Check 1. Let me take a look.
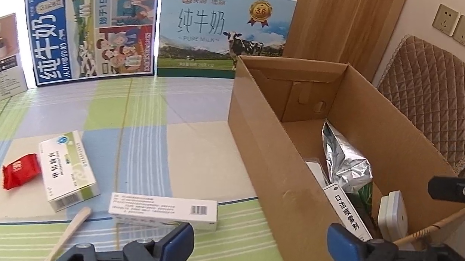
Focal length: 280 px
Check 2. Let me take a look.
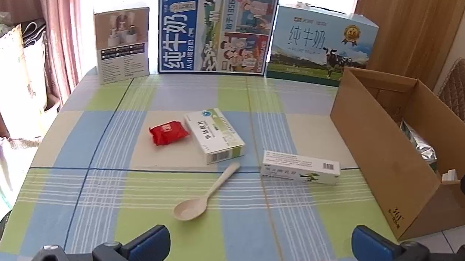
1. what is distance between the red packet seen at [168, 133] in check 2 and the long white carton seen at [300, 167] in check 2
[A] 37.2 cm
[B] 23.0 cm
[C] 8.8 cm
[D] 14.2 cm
[B] 23.0 cm
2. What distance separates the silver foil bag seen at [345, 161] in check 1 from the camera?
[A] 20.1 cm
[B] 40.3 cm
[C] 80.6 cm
[B] 40.3 cm
